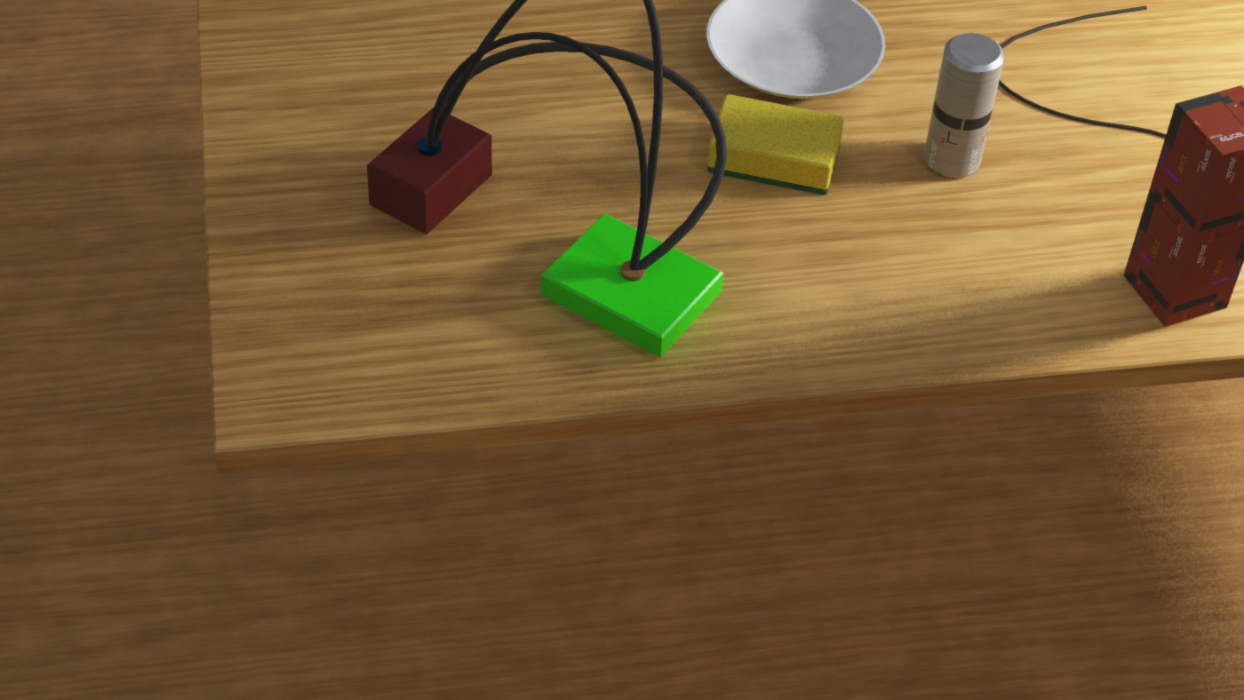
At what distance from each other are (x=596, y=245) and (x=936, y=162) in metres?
0.34

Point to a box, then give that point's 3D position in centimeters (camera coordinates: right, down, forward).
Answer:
(1193,212), at (47.2, -11.3, 178.2)

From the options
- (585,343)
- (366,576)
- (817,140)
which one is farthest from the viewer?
(366,576)

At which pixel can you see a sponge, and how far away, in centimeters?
(778, 144), 195.6 centimeters

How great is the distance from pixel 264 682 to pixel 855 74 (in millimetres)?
936

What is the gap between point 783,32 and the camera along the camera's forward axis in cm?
211.6

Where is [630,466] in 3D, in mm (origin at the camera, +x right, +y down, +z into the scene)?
(10, 141, 2606)

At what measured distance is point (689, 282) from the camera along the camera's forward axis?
184.7 centimetres

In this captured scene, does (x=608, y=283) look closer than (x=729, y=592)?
Yes

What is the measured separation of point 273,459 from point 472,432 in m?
0.16

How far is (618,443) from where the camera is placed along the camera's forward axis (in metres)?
2.63

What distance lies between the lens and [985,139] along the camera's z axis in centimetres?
197.2

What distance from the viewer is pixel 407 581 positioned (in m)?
2.48

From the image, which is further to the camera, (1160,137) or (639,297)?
(1160,137)

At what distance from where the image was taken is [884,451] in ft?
8.66

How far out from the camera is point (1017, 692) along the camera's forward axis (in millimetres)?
2409

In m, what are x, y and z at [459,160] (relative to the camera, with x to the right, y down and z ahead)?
(-0.143, -0.167, 1.902)

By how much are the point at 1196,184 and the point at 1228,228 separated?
0.06m

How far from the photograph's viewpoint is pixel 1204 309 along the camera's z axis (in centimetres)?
187.7
